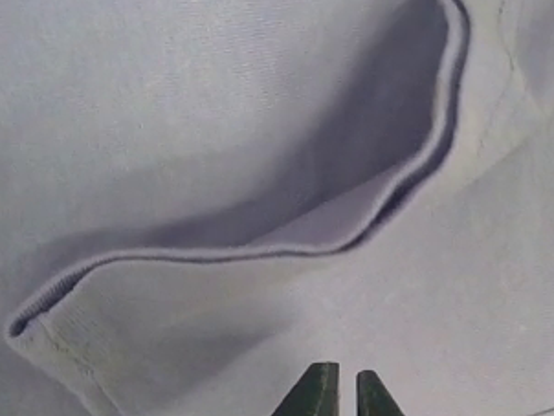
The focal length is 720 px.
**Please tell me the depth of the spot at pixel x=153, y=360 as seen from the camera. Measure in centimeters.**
It's roughly 15.0 centimeters from the lens.

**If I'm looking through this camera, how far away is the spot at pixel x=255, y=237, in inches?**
Roughly 5.9 inches from the viewpoint.

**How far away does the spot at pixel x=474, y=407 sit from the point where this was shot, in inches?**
It's roughly 8.3 inches from the lens.

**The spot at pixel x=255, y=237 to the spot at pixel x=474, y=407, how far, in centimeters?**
I get 10.4 centimeters.

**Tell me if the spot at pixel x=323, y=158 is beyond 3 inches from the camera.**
Yep.

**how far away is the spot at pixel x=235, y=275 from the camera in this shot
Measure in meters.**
Its depth is about 0.149 meters.

